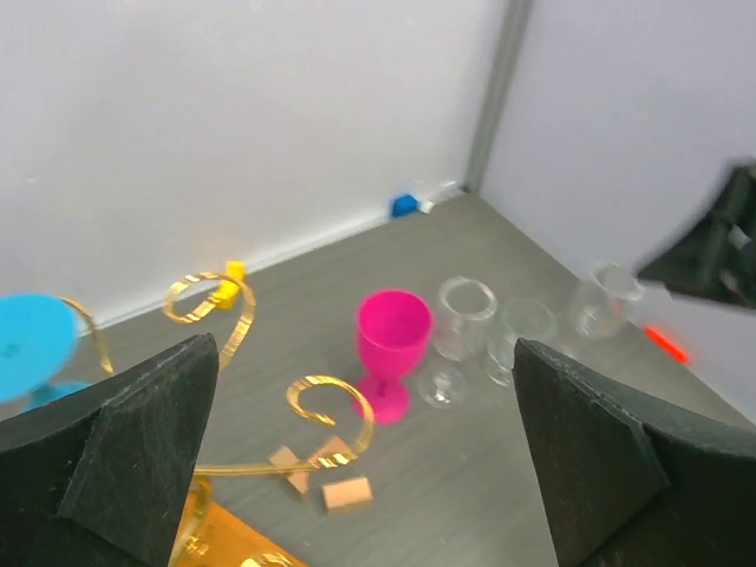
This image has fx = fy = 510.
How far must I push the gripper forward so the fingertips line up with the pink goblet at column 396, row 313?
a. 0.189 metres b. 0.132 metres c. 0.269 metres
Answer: c
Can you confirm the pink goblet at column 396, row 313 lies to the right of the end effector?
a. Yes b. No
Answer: a
